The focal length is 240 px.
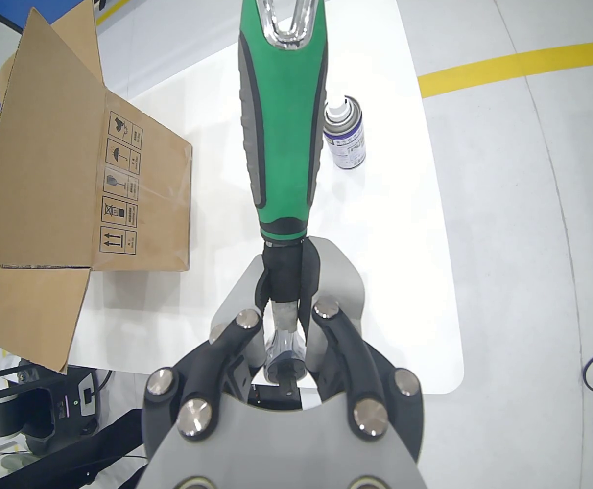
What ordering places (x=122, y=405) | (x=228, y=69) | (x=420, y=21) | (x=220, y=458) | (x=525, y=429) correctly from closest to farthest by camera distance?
(x=220, y=458), (x=228, y=69), (x=525, y=429), (x=420, y=21), (x=122, y=405)

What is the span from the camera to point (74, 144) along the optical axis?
0.783 ft

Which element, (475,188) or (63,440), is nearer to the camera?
(475,188)

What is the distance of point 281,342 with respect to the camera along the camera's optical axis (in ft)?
0.42

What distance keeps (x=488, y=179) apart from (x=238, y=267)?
35.96 inches

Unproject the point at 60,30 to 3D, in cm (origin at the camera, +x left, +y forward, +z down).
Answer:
(31.2, 26.9, -28.5)

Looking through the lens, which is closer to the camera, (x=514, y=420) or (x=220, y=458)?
(x=220, y=458)

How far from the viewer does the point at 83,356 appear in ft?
1.65

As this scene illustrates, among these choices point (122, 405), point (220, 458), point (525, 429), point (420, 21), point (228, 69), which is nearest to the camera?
point (220, 458)

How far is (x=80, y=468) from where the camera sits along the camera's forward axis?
0.69 m

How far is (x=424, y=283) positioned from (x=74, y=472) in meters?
1.20

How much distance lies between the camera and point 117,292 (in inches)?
18.83

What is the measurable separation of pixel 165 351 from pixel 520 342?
1.02 m

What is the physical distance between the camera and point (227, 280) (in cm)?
39.5

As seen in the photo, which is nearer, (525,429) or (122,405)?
(525,429)

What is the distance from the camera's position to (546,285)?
0.71 m

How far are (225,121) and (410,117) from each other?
1.003ft

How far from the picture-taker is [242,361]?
8.0cm

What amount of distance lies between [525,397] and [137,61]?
259.5 cm

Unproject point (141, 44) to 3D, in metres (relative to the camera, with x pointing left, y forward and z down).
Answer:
(1.052, 1.485, -1.348)

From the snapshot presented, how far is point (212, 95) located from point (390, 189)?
0.37m

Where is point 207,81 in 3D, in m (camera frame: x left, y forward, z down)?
(0.171, 0.436, -0.307)

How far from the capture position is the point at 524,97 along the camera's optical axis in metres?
0.78
